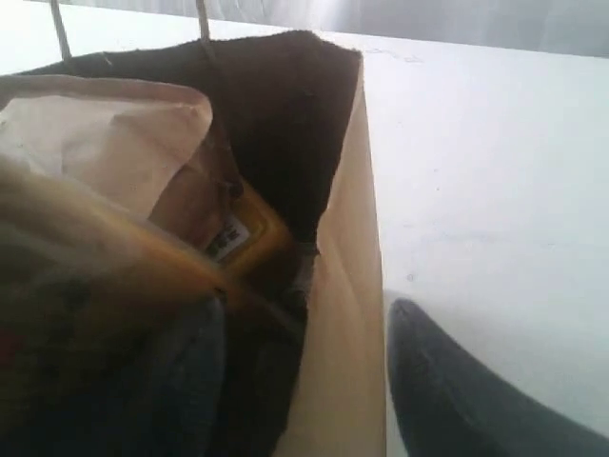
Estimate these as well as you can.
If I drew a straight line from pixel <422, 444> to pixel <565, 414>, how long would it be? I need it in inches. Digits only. 12.9
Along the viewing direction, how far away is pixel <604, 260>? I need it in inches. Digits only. 15.9
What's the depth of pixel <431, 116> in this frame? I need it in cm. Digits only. 51.9
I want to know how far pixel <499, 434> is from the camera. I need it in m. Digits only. 0.065
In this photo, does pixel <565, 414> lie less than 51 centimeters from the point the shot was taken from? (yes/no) yes
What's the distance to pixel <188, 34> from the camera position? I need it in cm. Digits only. 68.4
